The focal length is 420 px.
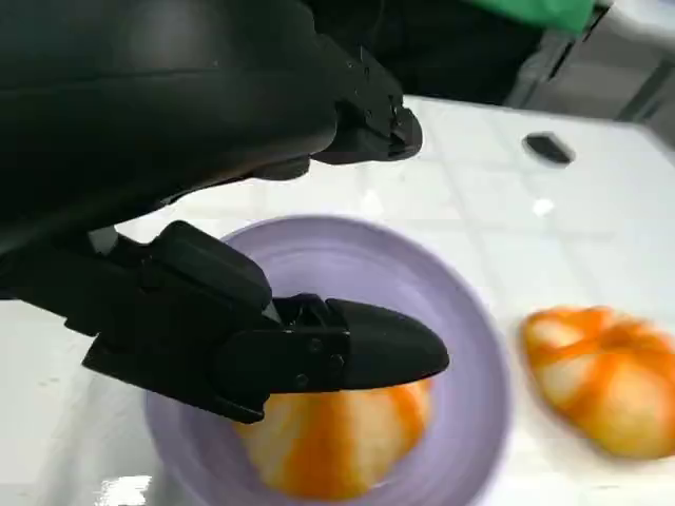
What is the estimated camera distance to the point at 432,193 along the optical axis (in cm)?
37.7

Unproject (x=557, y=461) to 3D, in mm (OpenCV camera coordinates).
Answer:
(123, 119, 235)

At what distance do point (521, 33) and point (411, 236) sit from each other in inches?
19.84

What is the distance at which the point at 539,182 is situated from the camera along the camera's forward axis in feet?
1.40

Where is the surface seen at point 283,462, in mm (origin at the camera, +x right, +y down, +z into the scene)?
(-26, 92, 182)

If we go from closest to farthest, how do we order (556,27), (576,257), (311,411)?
1. (311,411)
2. (576,257)
3. (556,27)

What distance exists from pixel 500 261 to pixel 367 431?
0.21m

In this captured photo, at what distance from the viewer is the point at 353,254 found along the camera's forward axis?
0.957ft

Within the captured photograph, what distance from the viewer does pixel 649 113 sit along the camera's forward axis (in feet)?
2.88

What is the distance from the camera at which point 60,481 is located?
0.18m

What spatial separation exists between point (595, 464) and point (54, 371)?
304 millimetres

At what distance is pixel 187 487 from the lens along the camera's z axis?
170mm

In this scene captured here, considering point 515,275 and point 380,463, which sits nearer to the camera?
point 380,463

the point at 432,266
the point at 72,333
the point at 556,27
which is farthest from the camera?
the point at 556,27

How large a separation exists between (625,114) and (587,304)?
0.80m

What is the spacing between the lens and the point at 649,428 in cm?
22.0

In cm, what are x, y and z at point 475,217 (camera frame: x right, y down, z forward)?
(11.6, -3.3, 36.7)

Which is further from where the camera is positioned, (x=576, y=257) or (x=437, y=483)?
(x=576, y=257)

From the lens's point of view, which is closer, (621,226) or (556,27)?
(621,226)

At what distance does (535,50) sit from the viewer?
0.67m

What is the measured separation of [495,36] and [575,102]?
31.7 centimetres

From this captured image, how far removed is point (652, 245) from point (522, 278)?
169mm

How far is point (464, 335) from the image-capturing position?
264 mm
